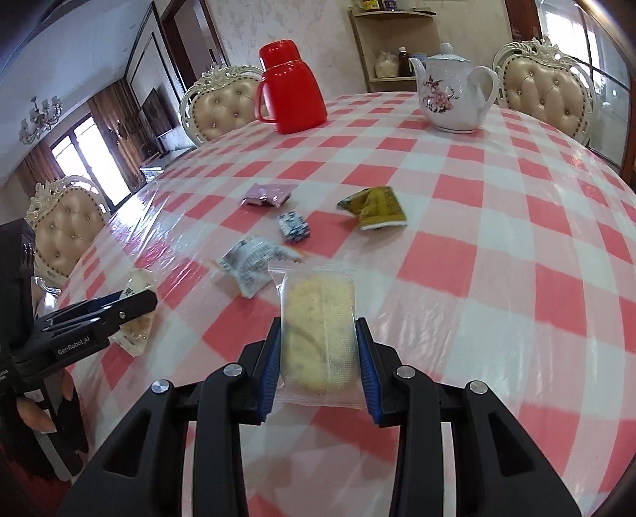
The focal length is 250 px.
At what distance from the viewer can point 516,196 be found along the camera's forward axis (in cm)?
19.7

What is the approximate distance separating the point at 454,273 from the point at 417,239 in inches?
1.82

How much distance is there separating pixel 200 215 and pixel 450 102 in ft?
1.408

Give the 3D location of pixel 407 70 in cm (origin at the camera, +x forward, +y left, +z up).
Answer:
(84.5, -41.9, 92.8)

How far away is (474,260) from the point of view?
0.162 metres

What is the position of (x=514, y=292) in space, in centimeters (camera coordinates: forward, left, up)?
(13.3, -13.9, -2.0)

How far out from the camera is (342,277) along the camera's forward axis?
128mm

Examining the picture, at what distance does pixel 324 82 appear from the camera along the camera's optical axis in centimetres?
101.5

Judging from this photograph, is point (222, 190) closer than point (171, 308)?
No

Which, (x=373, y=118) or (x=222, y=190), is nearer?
(x=222, y=190)

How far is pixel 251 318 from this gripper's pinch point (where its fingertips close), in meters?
0.071

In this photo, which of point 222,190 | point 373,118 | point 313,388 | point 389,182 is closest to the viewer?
point 313,388

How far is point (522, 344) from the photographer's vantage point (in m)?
0.108

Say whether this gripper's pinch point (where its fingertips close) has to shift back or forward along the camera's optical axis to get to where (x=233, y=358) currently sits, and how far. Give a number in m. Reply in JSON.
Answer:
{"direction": "forward", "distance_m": 0.027}

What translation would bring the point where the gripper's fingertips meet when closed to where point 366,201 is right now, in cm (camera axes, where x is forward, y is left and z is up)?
(6.1, -3.7, 8.7)

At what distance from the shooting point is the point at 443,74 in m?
0.270

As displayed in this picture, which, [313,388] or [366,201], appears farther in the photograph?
[366,201]

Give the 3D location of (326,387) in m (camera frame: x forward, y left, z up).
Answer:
(0.092, -0.003, -0.051)

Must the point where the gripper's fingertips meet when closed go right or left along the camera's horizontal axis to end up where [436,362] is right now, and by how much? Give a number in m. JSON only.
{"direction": "right", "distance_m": 0.066}

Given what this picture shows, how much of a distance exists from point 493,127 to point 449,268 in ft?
1.366

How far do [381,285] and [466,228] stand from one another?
97 millimetres

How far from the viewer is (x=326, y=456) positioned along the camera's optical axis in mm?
100

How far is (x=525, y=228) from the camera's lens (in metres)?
0.166

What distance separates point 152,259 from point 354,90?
116.6 centimetres

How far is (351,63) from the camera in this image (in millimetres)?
862

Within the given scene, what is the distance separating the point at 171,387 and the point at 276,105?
1.852ft

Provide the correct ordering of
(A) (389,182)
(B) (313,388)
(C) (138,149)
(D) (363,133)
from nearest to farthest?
(B) (313,388)
(A) (389,182)
(D) (363,133)
(C) (138,149)
